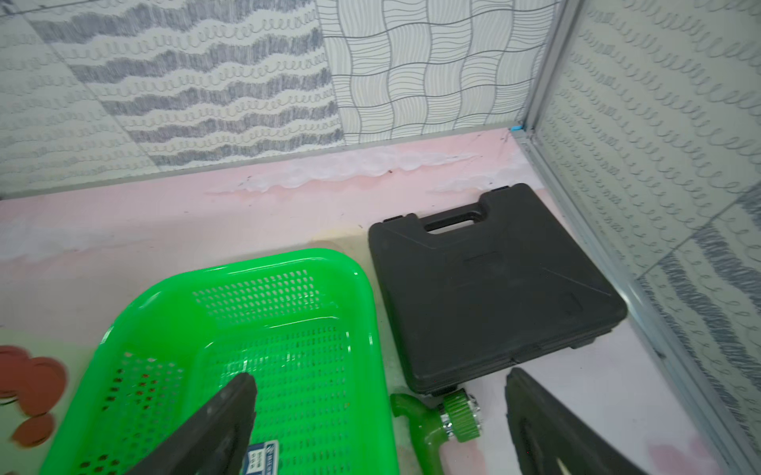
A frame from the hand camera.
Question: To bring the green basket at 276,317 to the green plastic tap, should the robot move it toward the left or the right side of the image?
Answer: Right.

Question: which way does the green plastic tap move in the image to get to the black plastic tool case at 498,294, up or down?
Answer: Up.

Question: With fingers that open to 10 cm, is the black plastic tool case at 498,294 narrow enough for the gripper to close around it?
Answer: No.

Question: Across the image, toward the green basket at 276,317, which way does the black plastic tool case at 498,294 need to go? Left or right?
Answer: Left.

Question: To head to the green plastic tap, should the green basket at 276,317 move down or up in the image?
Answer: Down.

